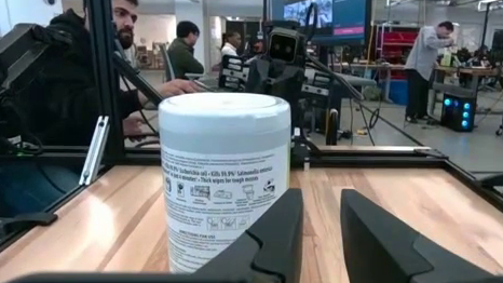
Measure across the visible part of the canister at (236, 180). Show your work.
True span ~ 9.2 cm
Edge pixels: (163, 183), (289, 179)
Apparent span = sqrt((289 - 163)**2 + (183 - 179)**2) = 126 px
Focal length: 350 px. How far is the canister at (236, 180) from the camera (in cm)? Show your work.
Distance = focal length * true span / apparent span = 350 * 9.2 / 126 = 25.6 cm
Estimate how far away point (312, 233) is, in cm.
50.1
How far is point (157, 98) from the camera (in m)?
0.72
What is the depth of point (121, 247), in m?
0.45
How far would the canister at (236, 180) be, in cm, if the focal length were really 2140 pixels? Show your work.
Distance = focal length * true span / apparent span = 2140 * 9.2 / 126 = 156.3 cm
